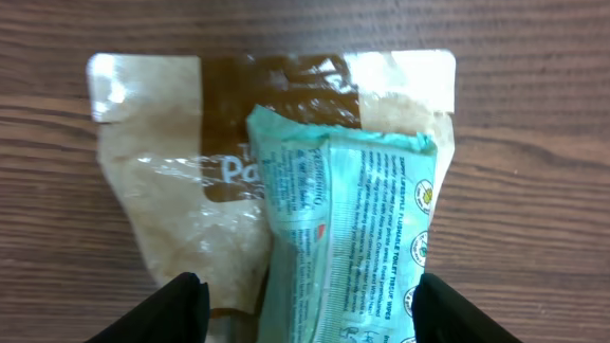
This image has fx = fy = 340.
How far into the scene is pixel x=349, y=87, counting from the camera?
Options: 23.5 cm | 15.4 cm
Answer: 15.4 cm
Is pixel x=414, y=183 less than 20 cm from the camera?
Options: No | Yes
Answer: Yes
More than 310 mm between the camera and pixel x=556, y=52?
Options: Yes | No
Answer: No
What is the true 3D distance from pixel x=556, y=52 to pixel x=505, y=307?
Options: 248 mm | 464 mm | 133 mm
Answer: 133 mm
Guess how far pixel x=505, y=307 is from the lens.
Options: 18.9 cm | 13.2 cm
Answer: 18.9 cm
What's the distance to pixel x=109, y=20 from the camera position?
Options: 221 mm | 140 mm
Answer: 140 mm
